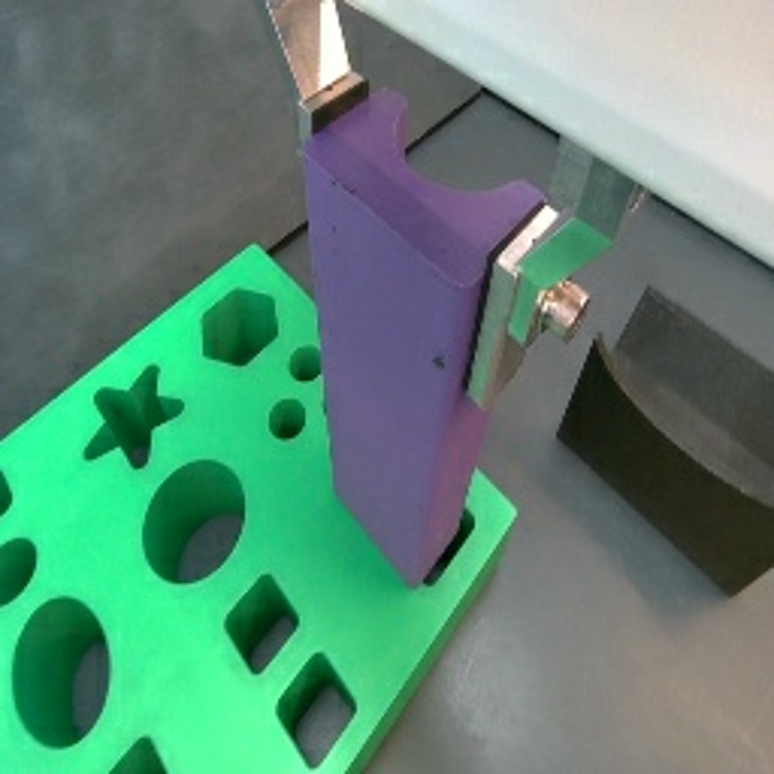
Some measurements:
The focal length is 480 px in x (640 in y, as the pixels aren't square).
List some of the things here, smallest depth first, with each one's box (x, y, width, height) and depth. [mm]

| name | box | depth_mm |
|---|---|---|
| green shape sorting board | [0, 248, 514, 526] | 224 |
| black curved block | [559, 290, 215, 306] | 318 |

